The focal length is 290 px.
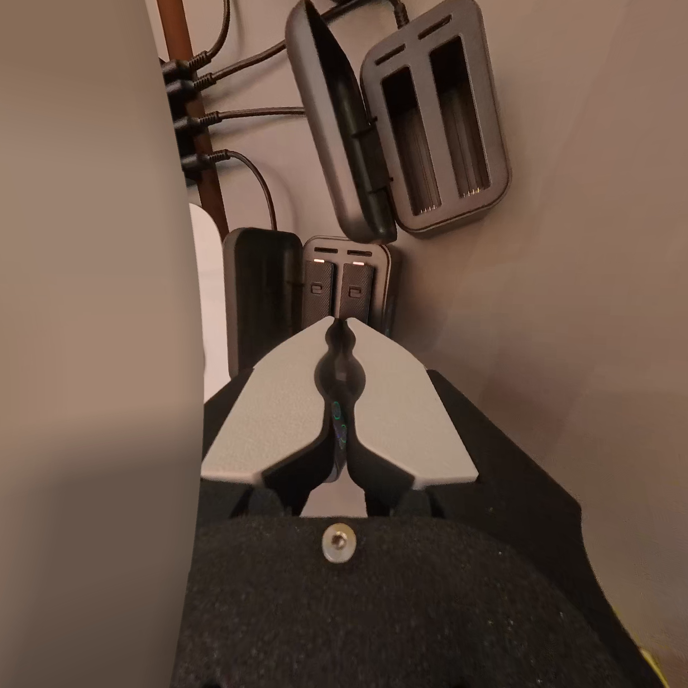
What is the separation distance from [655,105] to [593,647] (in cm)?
20.5

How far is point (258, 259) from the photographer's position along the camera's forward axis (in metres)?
0.131

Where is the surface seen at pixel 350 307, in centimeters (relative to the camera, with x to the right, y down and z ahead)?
(0.3, -1.8, 14.4)

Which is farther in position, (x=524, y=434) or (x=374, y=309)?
(x=524, y=434)

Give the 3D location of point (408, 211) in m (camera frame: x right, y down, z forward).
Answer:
(0.029, -0.060, 0.130)

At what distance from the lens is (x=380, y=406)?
8.1 centimetres

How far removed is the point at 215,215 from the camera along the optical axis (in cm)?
21.8

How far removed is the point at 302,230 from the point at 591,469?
0.791 feet

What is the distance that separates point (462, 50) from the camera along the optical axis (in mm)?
112

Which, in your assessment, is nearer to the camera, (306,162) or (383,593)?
(383,593)

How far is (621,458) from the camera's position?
6.82 inches

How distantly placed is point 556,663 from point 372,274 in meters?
0.128

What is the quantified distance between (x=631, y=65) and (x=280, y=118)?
0.178 meters

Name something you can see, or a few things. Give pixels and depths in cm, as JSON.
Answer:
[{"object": "open-lidded empty two-slot charger", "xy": [435, 126], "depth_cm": 11.8}, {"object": "dark grey battery chargers", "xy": [350, 286], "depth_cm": 14.1}]

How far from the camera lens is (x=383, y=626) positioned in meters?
0.040

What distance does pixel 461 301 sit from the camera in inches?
7.03

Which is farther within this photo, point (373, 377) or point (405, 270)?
point (405, 270)

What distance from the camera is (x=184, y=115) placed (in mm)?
198
